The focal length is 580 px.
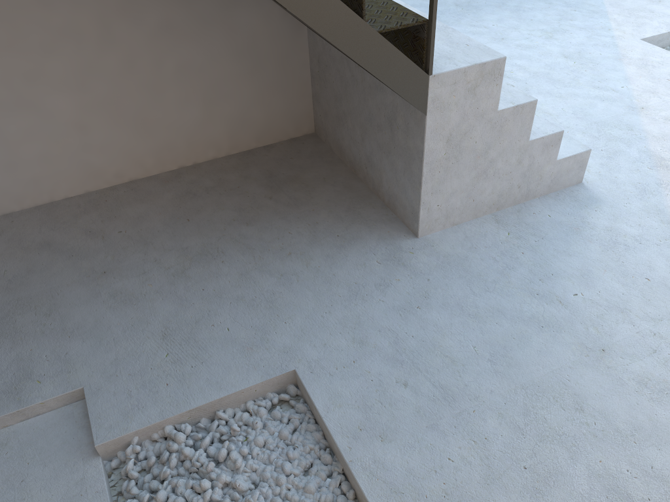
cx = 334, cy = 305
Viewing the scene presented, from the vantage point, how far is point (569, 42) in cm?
414

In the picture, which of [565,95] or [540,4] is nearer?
[565,95]

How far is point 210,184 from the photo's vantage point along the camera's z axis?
118 inches

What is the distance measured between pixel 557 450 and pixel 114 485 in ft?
4.66

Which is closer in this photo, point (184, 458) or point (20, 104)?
point (184, 458)

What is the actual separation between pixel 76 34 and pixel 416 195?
164cm

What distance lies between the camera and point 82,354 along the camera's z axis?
7.11 ft

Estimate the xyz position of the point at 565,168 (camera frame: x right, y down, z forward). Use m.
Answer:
(1.09, -0.64, 2.72)

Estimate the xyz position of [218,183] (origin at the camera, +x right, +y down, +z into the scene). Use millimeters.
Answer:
(-604, -633, 2990)

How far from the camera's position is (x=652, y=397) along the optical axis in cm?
191

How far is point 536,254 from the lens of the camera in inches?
97.1

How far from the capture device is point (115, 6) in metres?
2.52

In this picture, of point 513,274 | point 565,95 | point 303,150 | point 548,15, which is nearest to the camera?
point 513,274

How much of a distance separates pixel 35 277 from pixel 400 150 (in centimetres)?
167

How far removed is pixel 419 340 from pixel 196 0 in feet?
6.13

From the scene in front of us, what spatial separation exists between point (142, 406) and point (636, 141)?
2.83 metres

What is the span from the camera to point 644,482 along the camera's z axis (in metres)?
1.70

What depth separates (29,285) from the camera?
247 cm

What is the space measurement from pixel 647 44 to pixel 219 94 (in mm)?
3075

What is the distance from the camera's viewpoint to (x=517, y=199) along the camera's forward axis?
271 centimetres

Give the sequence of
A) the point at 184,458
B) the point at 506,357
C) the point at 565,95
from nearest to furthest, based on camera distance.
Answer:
1. the point at 184,458
2. the point at 506,357
3. the point at 565,95

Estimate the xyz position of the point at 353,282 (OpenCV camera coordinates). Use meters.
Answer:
(0.08, -0.09, 2.39)
